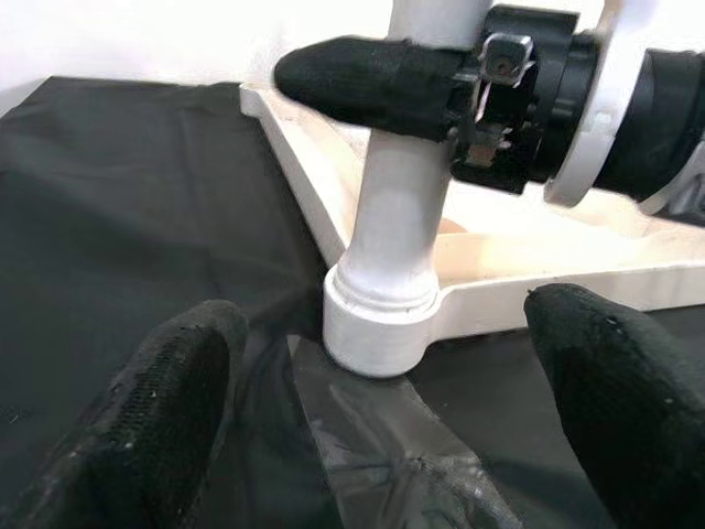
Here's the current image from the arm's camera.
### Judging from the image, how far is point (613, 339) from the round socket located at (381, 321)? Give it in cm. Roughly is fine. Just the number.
11

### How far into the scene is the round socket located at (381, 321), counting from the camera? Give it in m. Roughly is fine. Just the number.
0.18

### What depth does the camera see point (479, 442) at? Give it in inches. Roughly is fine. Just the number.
7

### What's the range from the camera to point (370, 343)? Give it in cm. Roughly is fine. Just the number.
19

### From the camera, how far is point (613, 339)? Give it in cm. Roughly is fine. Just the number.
7

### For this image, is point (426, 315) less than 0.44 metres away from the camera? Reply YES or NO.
YES

